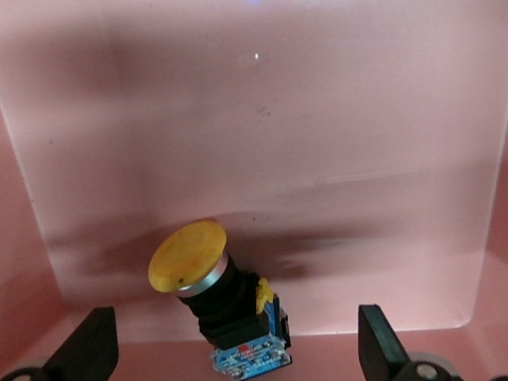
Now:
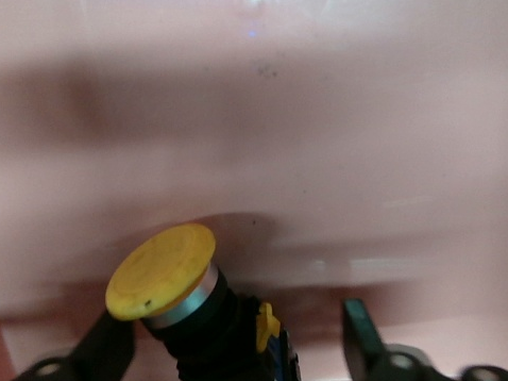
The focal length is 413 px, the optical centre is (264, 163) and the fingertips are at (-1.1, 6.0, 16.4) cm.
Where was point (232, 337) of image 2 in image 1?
[238, 303]
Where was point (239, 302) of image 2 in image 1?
[243, 277]
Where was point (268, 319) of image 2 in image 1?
[264, 289]
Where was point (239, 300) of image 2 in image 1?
[243, 276]
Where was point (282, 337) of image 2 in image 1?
[275, 302]
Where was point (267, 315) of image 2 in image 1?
[263, 286]
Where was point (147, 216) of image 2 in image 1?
[173, 213]
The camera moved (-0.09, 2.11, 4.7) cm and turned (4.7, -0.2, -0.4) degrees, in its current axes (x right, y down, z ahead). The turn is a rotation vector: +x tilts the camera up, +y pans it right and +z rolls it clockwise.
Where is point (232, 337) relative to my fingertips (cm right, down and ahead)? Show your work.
Match in image 1: (238, 303)
Lens distortion: small
Corrected for the turn = (238, 303) rotated by (-4.7, 0.2, 0.4) degrees = (238, 342)
Parallax in x = 238 - 232 = 6 px, too small to triangulate
Depth by eye ≈ 13.6 cm
Right of the camera = (x - centre x) × depth / focal length = (232 - 264) × 13.6 / 413 = -1.1 cm
Down from the camera = (y - centre y) × depth / focal length = (337 - 163) × 13.6 / 413 = 5.7 cm
From the fingertips = (right, down, depth) - fingertips = (-1.1, 5.7, 13.6) - (-1.1, 6.0, 16.4) = (0.0, -0.3, -2.8) cm
Between the fingers? maybe
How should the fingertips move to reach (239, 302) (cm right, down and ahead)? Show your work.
Match in image 1: (243, 277)
Lens distortion: small, but the shift is too small to rely on once the turn is undone
Depth by eye ≈ 14.8 cm
Right of the camera = (x - centre x) × depth / focal length = (239 - 264) × 14.8 / 413 = -0.9 cm
Down from the camera = (y - centre y) × depth / focal length = (302 - 163) × 14.8 / 413 = 5.0 cm
From the fingertips = (right, down, depth) - fingertips = (-0.9, 5.0, 14.8) - (-1.1, 6.0, 16.4) = (0.2, -1.0, -1.6) cm
Between the fingers? maybe
